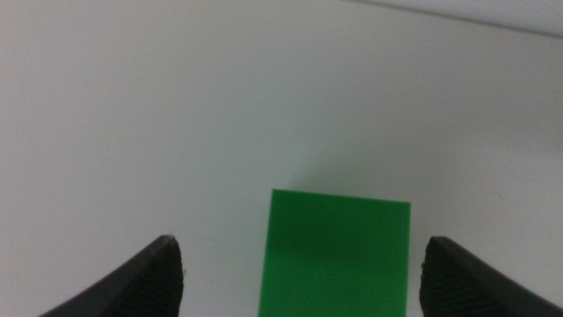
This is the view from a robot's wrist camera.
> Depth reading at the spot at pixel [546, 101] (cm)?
18.8 centimetres
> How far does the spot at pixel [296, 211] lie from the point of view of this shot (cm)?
14.1 centimetres
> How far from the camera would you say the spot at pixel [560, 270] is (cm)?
17.7 centimetres
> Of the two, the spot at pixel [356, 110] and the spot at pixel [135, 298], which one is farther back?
the spot at pixel [356, 110]
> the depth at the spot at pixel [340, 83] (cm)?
19.1 centimetres
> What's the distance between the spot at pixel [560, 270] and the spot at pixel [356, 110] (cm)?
11.5 centimetres
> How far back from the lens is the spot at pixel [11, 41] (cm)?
19.5 centimetres
